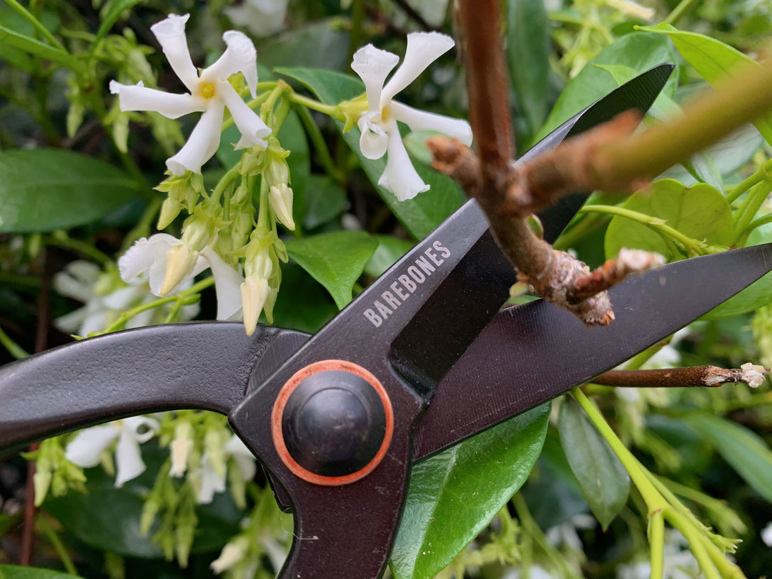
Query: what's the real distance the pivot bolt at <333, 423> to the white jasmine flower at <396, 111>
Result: 5.3 cm.
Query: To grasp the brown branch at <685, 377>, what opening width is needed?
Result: 0.3 cm.
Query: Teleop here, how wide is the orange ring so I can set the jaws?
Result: 2.0 cm.
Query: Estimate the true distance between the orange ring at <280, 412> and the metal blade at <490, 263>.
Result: 4.1 cm.
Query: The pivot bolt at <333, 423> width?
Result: 1.9 cm.
